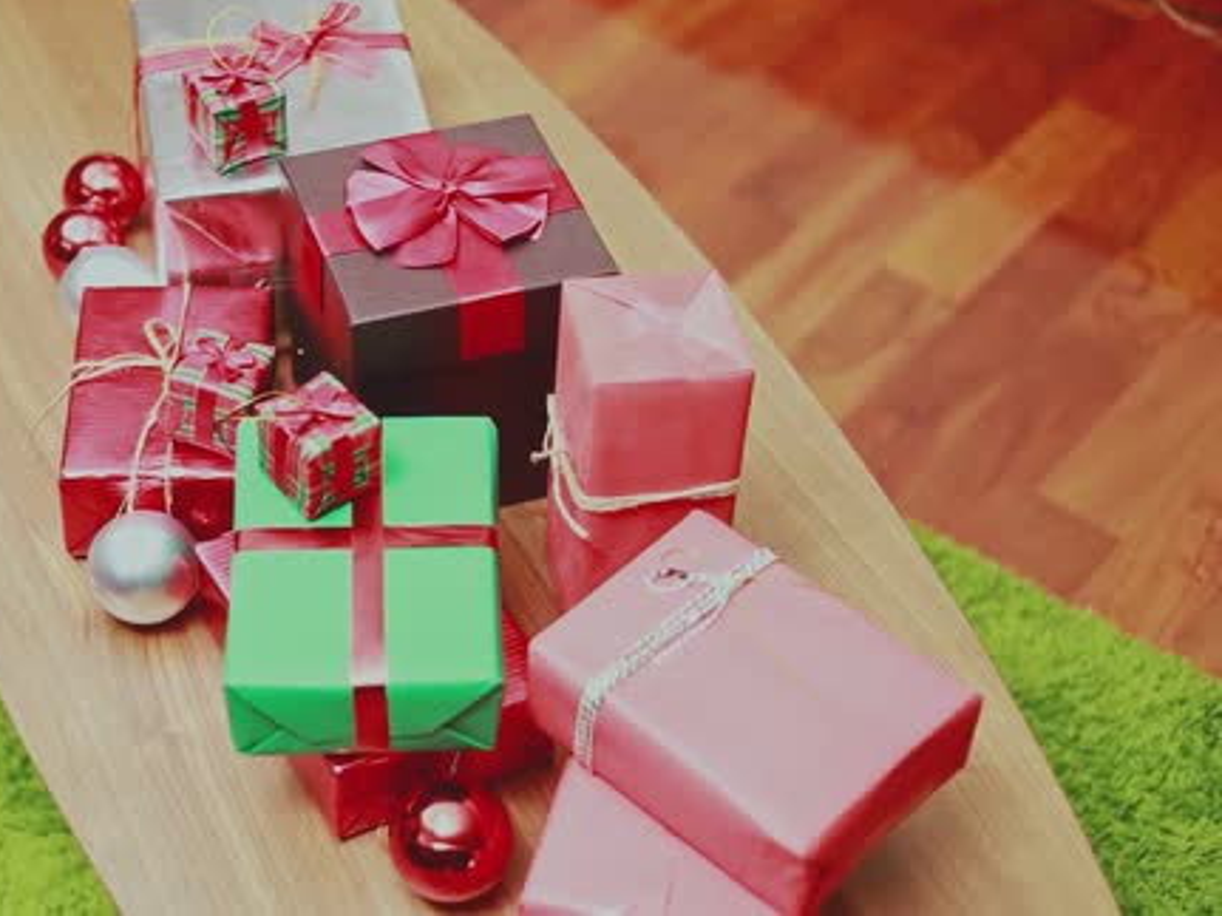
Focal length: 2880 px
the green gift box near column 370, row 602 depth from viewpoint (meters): 1.5
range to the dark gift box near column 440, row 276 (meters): 1.6
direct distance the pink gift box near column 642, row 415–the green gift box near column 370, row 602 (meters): 0.2
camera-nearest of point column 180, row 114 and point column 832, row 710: point column 832, row 710
